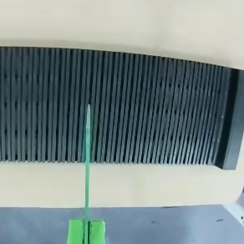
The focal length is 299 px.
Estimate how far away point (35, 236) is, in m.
1.579
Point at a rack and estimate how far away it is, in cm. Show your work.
Location: (30, 108)
Edges: (98, 163), (99, 50)
Size in pixels = sqrt((99 - 98)**2 + (163 - 50)**2) = 113 px
Physical size ~ 17.9 cm
Distance from the camera = focal length * physical size / size in pixels = 299 * 17.9 / 113 = 47.4 cm
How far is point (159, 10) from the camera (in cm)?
42.9
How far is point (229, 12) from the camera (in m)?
0.437
